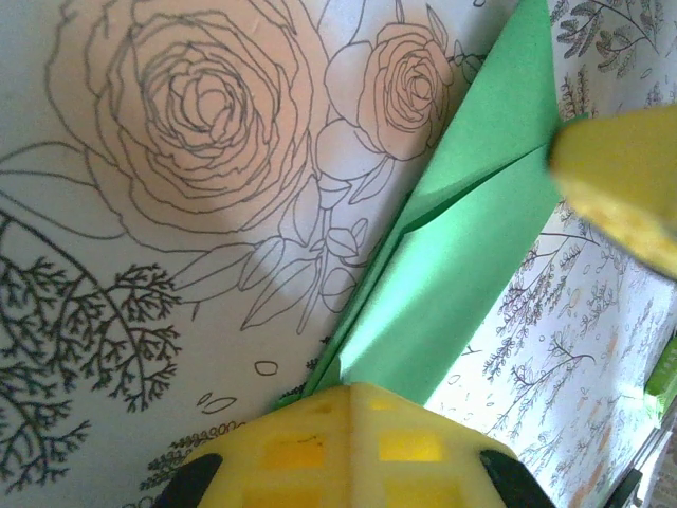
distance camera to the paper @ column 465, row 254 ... 10.6 cm.
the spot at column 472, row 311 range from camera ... 11.7 cm.
